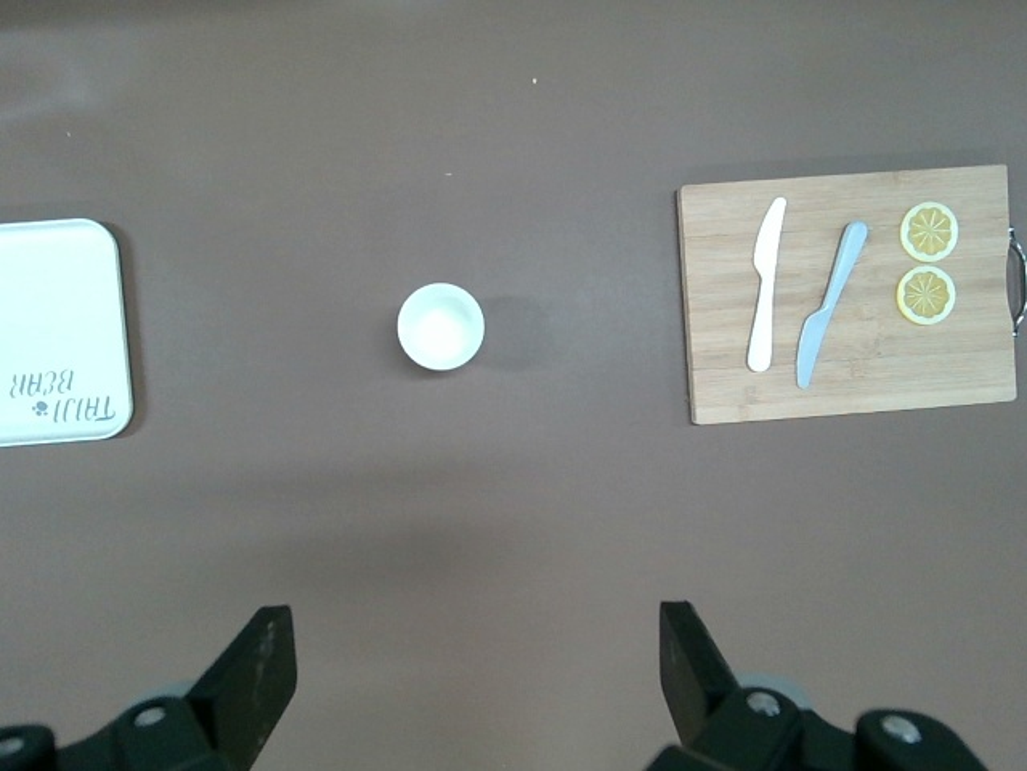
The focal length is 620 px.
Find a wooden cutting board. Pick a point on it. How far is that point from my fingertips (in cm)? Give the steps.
Where the fingertips would meet: at (476, 614), depth: about 16.4 cm
Wooden cutting board: at (883, 362), depth: about 62.0 cm
Ahead = object depth - fingertip depth = 62.0 - 16.4 = 45.6 cm
Right of the fingertips: about 37.9 cm
Down from the fingertips: about -8.6 cm
Total distance = sqrt(ahead^2 + right^2 + down^2) = sqrt(45.6^2 + 37.9^2 + (-8.6)^2) = 59.9 cm
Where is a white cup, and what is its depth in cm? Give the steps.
Location: (440, 325)
Edge pixels: (441, 283), (441, 370)
Span in pixels = 370 - 283 = 87 px
Physical span: about 7.7 cm
Depth = focal length * physical span / span in pixels = 620 * 7.7 / 87 = 54.9 cm
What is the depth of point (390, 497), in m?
0.630
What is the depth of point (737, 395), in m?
0.617
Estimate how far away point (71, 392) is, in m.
0.620
